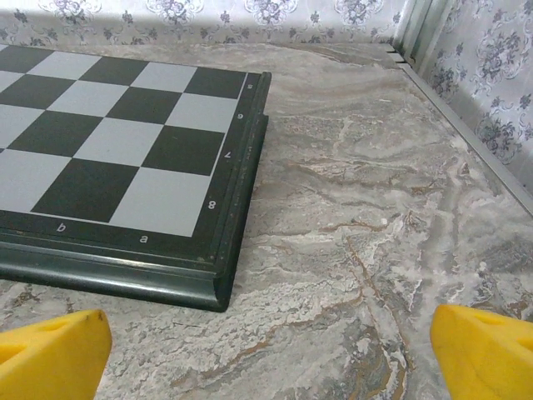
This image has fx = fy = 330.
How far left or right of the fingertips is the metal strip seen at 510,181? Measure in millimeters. It's 199 millimeters right.
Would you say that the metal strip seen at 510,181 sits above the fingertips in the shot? Yes.
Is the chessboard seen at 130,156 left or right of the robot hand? Left, that's it.
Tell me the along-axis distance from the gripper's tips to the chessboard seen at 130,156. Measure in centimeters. Around 10.9 centimeters to go.
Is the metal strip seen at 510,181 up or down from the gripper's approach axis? Move down.
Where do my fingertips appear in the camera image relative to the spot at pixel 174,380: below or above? In the camera image, the fingertips are above the spot at pixel 174,380.
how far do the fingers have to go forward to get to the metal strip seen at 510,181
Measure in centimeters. Approx. 17.6 centimeters.
